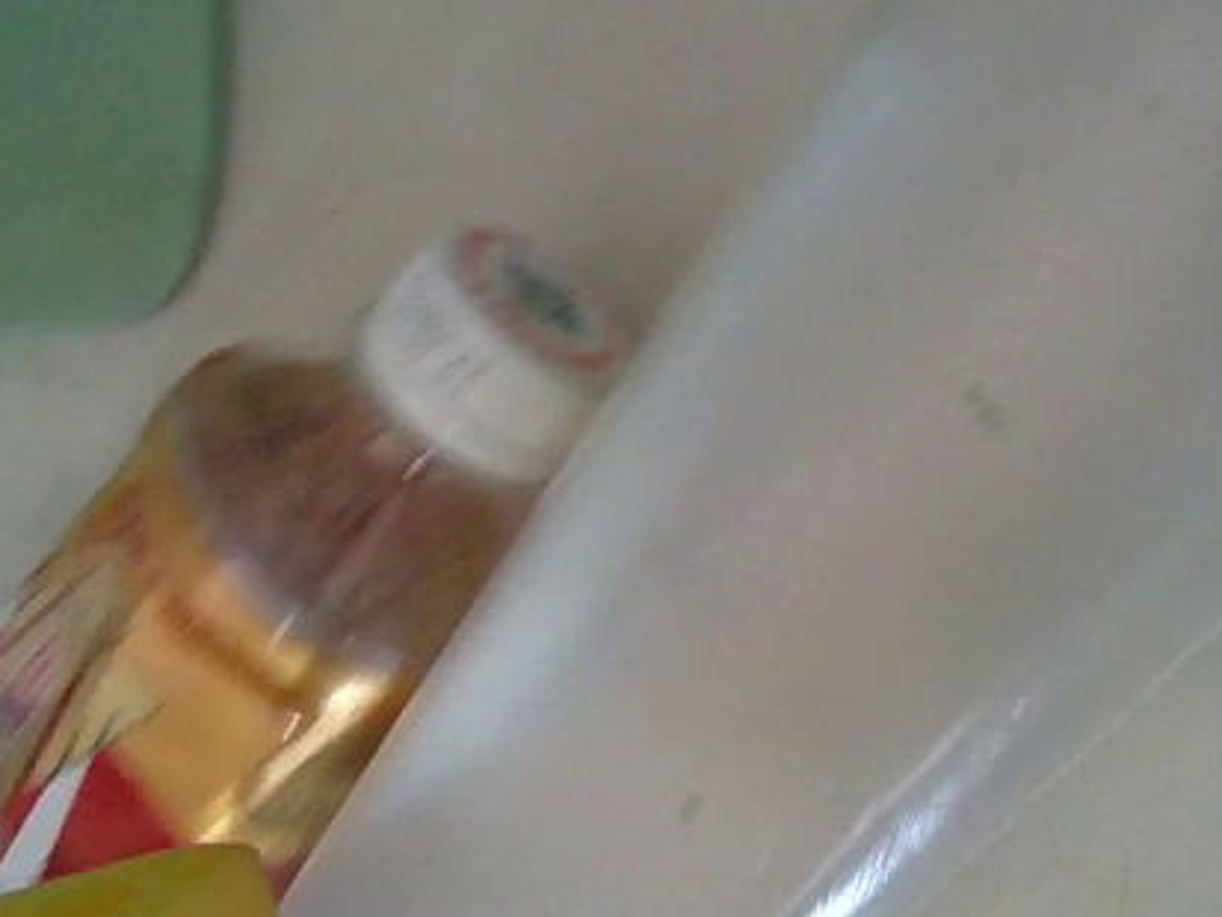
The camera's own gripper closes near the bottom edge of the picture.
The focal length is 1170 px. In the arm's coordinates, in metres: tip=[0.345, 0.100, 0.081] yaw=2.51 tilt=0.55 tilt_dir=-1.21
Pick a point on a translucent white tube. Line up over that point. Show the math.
Translucent white tube: pixel (847, 587)
Going straight down, the gripper lands at: (826, 850)
Offset right in the picture: about 0.002 m
Offset up in the picture: about 0.025 m
Picture right, in the arm's axes = (cos(yaw), sin(yaw)) = (cos(2.51), sin(2.51)) = (-0.807, 0.590)
Picture up, in the arm's axes = (-sin(yaw), cos(yaw)) = (-0.590, -0.807)
Move = offset right * picture right + offset up * picture up = 0.002 * (-0.807, 0.590) + 0.025 * (-0.590, -0.807) = (-0.016, -0.019) m
Target = tip + move = (0.345, 0.100) + (-0.016, -0.019) = (0.329, 0.081) m
Length of the move = sqrt((-0.016)^2 + (-0.019)^2) = 0.025 m
Lined up already (within 0.02 m)? 0.025 >= 0.02, so no
